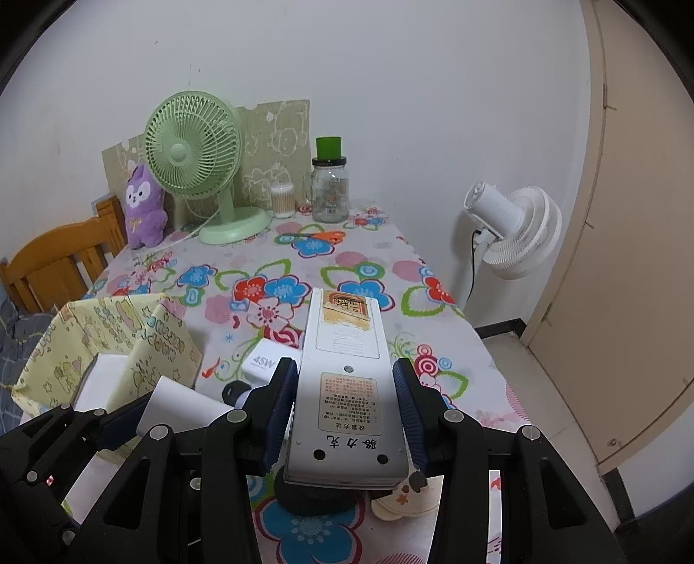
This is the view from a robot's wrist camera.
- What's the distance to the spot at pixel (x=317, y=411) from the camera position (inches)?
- approx. 3.8 in
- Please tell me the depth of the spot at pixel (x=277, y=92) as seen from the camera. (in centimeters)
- approx. 47.7 cm
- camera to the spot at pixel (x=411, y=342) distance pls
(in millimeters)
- approx. 298 mm
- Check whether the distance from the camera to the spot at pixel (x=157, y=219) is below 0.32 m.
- no
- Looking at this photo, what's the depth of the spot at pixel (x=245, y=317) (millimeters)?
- approx. 332 mm
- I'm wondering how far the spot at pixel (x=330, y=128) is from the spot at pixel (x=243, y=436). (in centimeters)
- approx. 66.8 cm
